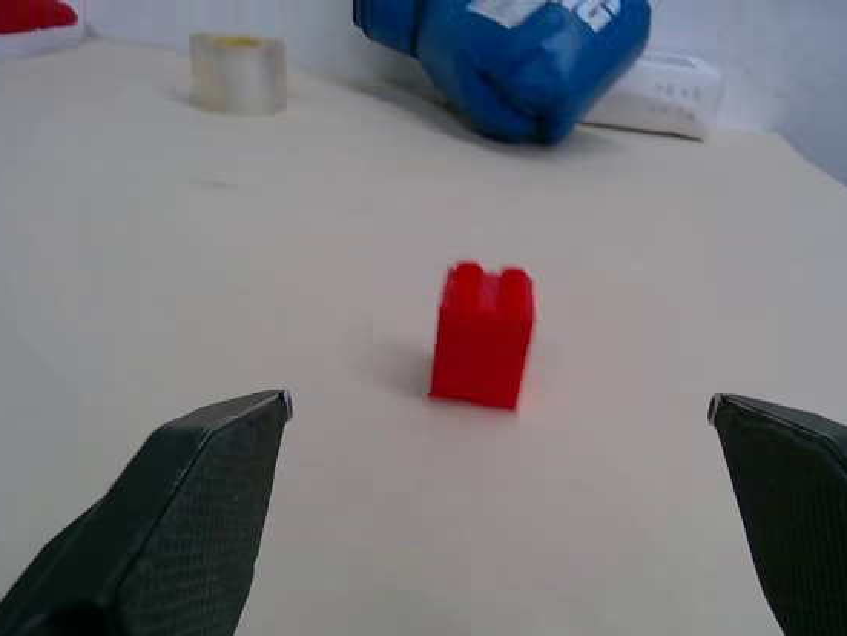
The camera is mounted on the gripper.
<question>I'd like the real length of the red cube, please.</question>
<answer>close to 4.8 cm</answer>
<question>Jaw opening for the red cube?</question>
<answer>Somewhere near 3.2 cm.</answer>
